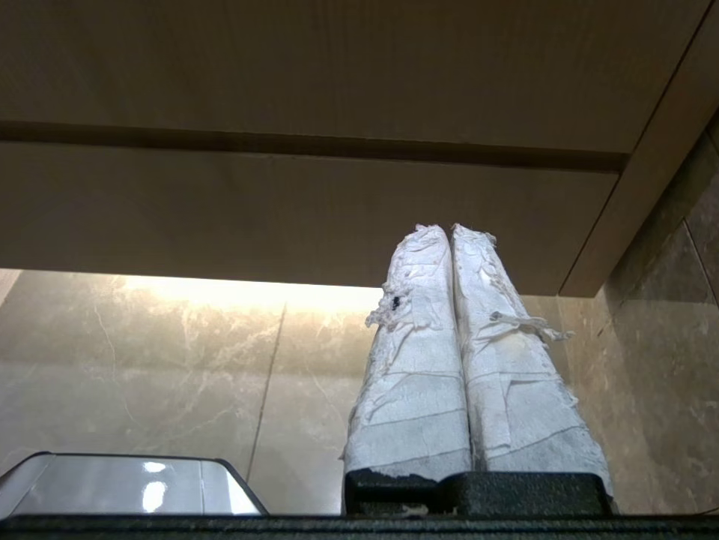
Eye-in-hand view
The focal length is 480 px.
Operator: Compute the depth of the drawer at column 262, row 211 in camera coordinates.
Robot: 65.5 centimetres
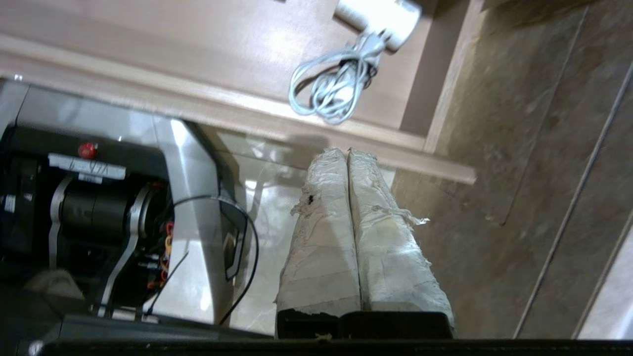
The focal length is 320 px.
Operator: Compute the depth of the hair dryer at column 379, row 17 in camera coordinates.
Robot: 46.7 centimetres
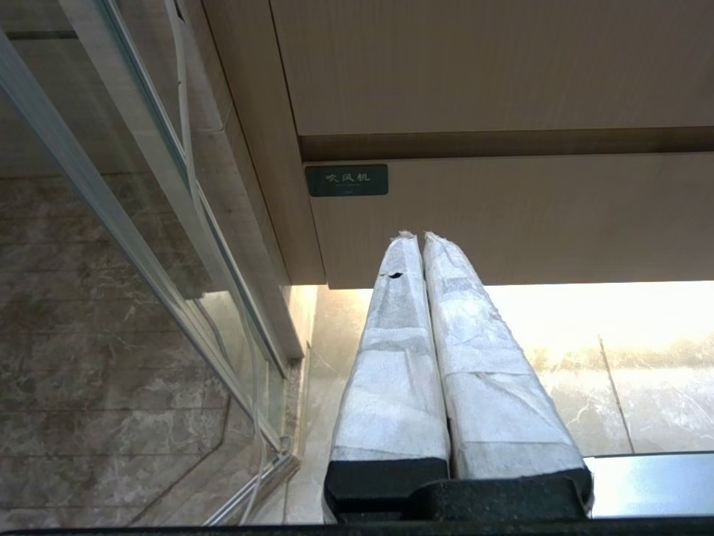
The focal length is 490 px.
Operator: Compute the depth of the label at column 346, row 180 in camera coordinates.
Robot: 60.3 centimetres
